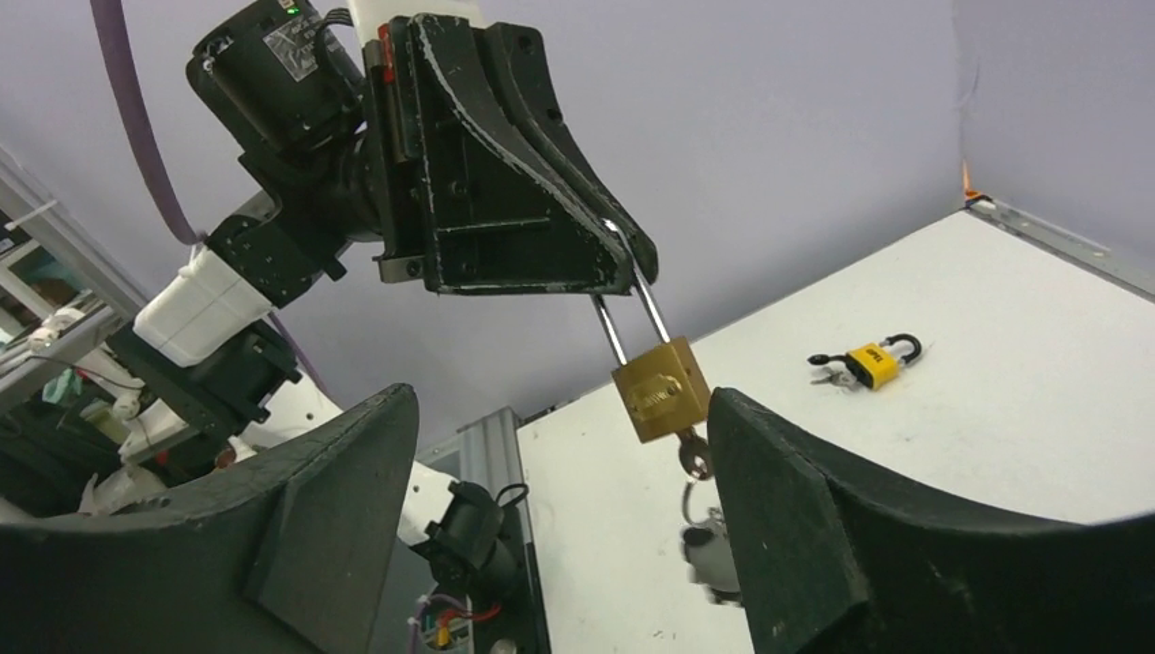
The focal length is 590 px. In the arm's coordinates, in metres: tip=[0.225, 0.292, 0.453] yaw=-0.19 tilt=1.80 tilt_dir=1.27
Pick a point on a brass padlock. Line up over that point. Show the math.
Brass padlock: at (659, 380)
Going straight down, the gripper lands: below the image
Gap right in the image ~ 0.020 m
Gap up in the image ~ 0.026 m
Image right, in the arm's axes = (cos(yaw), sin(yaw)) = (cos(-0.19), sin(-0.19)) = (0.982, -0.189)
Image up, in the arm's axes = (-sin(yaw), cos(yaw)) = (0.189, 0.982)
Move = gap right * image right + gap up * image up = 0.020 * (0.982, -0.189) + 0.026 * (0.189, 0.982) = (0.025, 0.022) m
Goal = tip + move = (0.225, 0.292) + (0.025, 0.022) = (0.250, 0.314) m
Distance to move = sqrt(0.025**2 + 0.022**2) = 0.033 m
Already lined up (within 0.02 m)? 0.033 >= 0.02, so no
